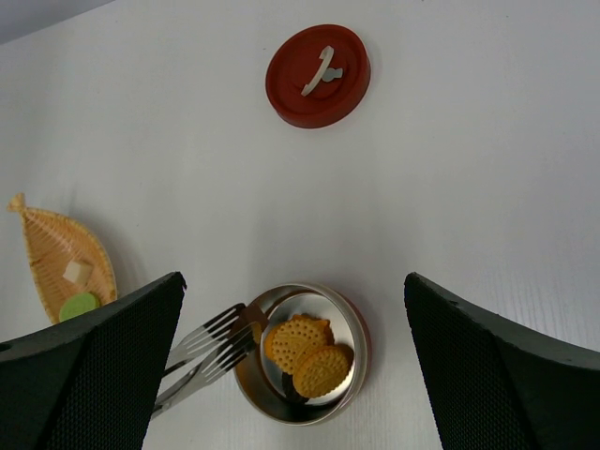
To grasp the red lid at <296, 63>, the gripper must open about 0.11 m.
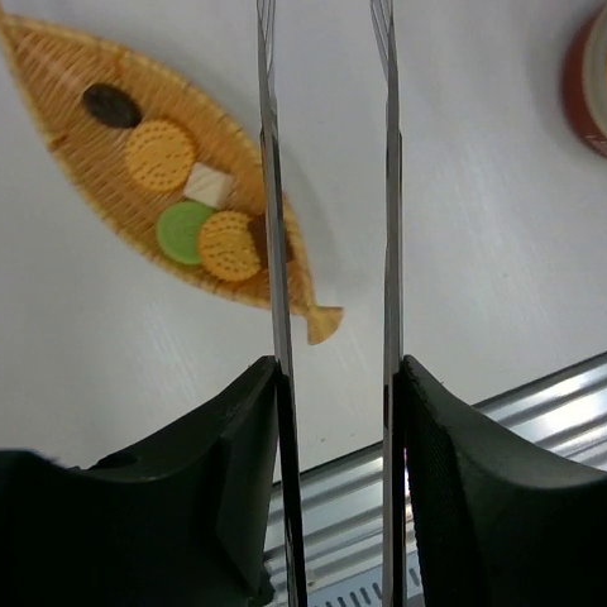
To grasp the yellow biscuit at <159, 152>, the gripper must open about 0.05 m.
